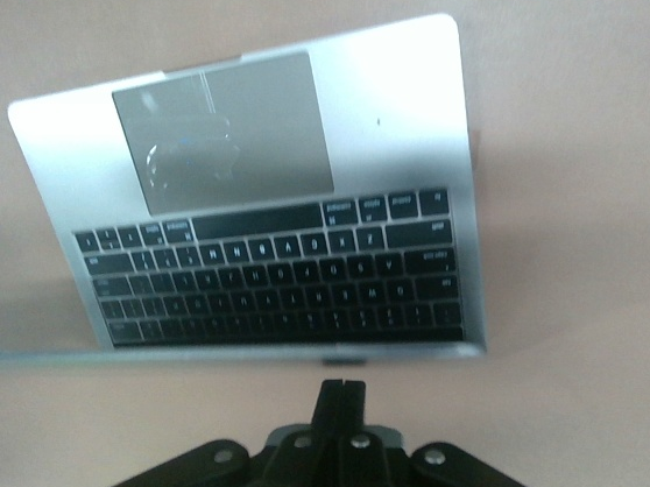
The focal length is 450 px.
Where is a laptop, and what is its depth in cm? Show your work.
Pixel: (265, 203)
Opposite edges: (232, 60), (262, 357)
Size in pixels = √((262 − 232)² + (357 − 60)²) = 299 px
Physical size ≈ 20.3 cm
Distance = focal length × physical size / size in pixels = 450 × 20.3 / 299 = 30.6 cm
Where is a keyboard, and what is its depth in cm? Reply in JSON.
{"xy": [361, 269], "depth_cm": 29.5}
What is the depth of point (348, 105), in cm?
26.2
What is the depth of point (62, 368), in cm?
38.2
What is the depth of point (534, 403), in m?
0.312
